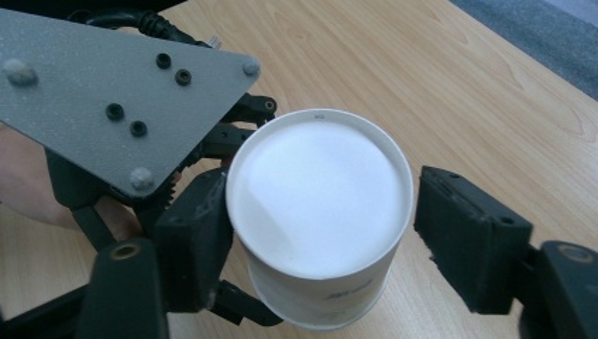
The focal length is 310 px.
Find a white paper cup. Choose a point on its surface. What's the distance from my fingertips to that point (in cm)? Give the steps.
Where the fingertips would meet: at (322, 192), depth ≈ 11.2 cm
White paper cup: at (320, 181), depth ≈ 8.8 cm
Ahead = object depth − fingertip depth = 8.8 − 11.2 = -2.4 cm
Right of the fingertips ≈ -0.2 cm
Down from the fingertips ≈ -0.5 cm
Total distance = √(ahead² + right² + down²) = √((-2.4)² + (-0.2)² + (-0.5)²) = 2.5 cm
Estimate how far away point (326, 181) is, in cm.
8.8
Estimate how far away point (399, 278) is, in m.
0.247
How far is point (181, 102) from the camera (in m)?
0.092
